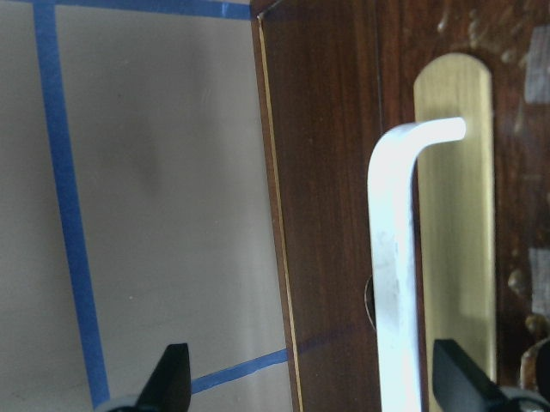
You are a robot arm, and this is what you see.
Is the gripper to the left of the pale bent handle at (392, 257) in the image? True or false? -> true
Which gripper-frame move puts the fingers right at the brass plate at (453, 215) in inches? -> right: 1.9 in, up: 2.2 in, back: 0.6 in
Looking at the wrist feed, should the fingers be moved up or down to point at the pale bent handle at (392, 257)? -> up
